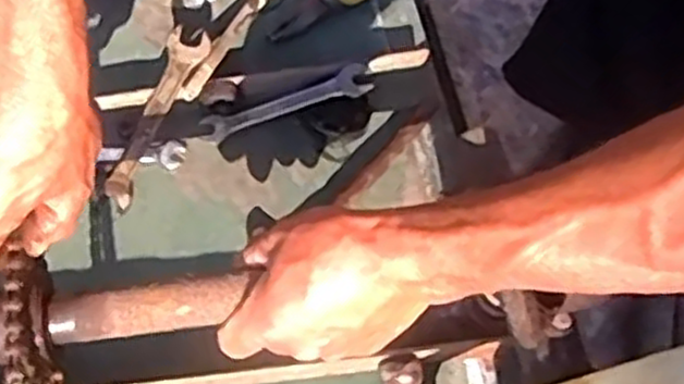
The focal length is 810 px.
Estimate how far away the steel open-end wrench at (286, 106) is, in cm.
70.1
